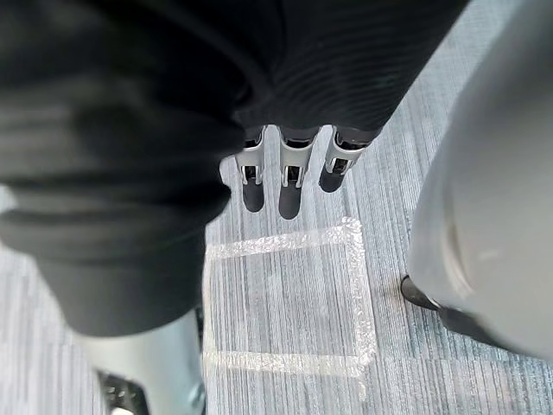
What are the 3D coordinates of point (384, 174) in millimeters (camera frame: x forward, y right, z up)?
(540, 237, 90)

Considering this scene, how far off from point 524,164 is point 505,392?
1.719 feet

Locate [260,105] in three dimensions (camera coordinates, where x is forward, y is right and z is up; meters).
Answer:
(0.069, -0.002, 0.030)

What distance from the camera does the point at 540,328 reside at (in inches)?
4.84

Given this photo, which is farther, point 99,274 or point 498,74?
point 498,74

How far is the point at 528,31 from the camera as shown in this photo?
0.107m

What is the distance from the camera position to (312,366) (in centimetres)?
55.9

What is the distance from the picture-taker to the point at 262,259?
0.643 metres

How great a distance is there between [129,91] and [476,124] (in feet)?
0.517

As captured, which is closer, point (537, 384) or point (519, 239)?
point (519, 239)

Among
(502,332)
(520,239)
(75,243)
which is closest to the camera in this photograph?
(75,243)

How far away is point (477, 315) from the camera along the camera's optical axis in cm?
18.8

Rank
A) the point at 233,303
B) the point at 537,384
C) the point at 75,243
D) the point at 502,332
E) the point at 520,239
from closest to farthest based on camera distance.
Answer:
the point at 75,243
the point at 520,239
the point at 502,332
the point at 537,384
the point at 233,303

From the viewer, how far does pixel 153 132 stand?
0.044 metres

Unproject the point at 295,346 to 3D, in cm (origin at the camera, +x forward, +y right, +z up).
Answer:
(58.0, 5.8, -28.5)

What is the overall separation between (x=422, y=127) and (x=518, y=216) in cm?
47.9

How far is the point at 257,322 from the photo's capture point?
2.062ft

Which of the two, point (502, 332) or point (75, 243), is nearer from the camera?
point (75, 243)

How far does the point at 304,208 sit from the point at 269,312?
0.258 meters

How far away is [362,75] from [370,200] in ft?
1.699

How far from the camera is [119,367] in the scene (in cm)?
5.2

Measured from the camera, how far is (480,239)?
5.24 inches
